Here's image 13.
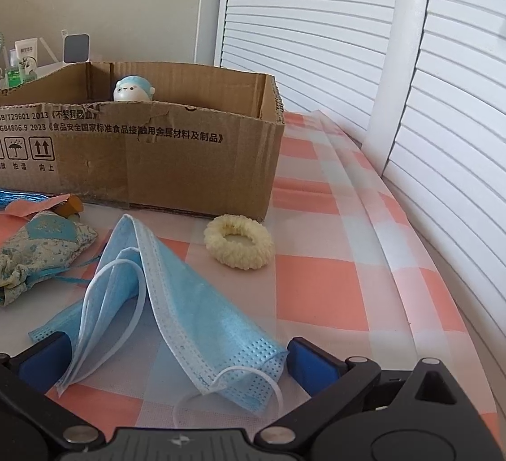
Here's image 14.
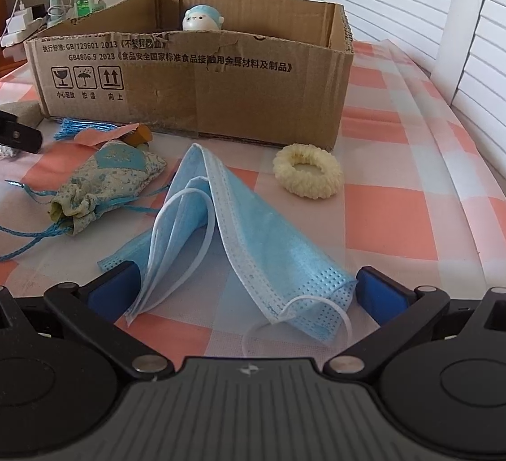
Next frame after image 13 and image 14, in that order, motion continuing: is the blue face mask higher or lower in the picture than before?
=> Higher.
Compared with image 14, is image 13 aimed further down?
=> No.
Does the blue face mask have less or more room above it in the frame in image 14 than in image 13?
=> Less.
